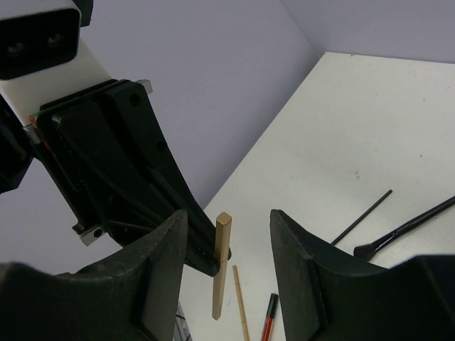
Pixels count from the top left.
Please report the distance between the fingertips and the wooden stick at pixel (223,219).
0.005 meters
